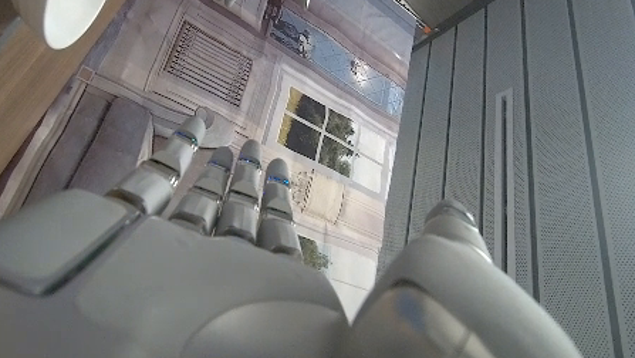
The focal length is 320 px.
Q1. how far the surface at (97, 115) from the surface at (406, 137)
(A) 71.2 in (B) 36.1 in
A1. (A)

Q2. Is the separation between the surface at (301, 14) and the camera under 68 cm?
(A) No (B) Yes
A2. (A)

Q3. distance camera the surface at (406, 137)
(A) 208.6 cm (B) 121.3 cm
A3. (A)

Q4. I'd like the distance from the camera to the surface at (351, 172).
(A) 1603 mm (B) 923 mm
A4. (B)

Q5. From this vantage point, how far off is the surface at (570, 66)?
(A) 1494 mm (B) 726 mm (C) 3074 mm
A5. (A)

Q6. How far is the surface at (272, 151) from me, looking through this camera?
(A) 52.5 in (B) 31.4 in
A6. (B)

